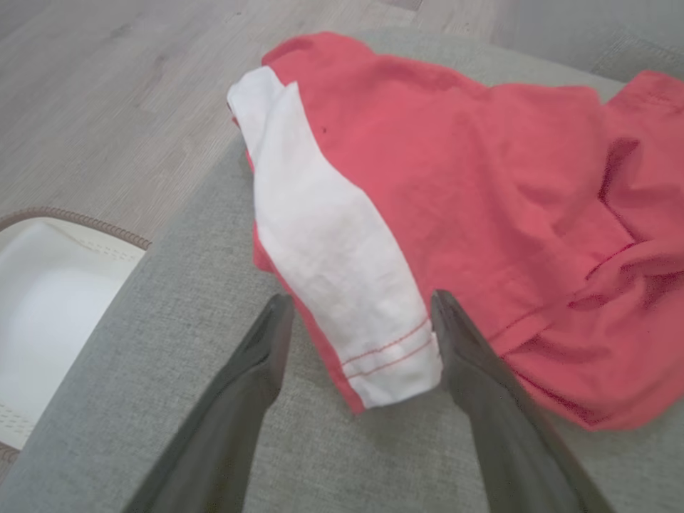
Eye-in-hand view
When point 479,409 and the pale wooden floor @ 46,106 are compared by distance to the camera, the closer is point 479,409.
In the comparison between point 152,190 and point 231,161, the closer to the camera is point 231,161.
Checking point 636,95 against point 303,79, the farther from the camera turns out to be point 636,95.
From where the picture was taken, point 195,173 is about 67.4 centimetres away.
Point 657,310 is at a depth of 11.9 centimetres.
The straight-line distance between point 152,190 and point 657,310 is 72.7 centimetres.
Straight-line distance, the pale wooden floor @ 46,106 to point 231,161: 83.8 centimetres.
